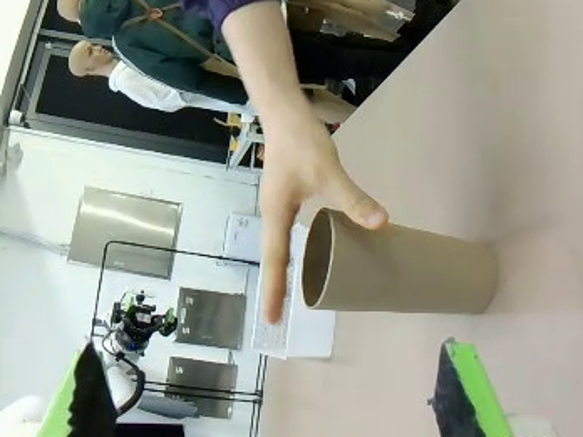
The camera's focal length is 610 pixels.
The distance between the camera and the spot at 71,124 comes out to 4.425 metres.
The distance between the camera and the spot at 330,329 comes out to 0.939 metres.
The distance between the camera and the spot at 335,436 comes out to 0.838 metres.
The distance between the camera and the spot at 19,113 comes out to 4.329 metres.
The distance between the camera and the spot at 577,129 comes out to 0.431 metres.
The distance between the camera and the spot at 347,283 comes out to 0.449 metres.
